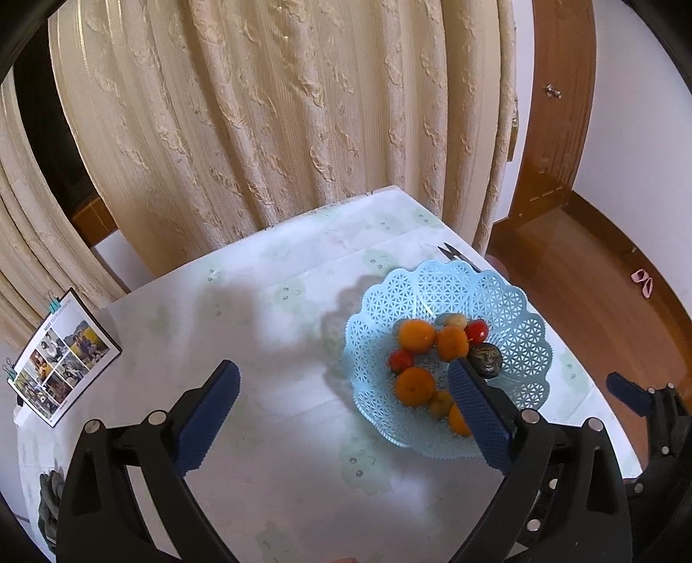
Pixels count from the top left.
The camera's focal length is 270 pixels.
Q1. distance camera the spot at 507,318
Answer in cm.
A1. 26.3

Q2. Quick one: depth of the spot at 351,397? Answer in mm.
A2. 262

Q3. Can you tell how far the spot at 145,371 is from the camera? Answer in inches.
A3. 11.9

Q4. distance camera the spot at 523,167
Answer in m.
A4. 1.090

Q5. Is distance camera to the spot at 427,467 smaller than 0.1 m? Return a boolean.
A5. False

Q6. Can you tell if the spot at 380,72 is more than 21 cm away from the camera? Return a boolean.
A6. True

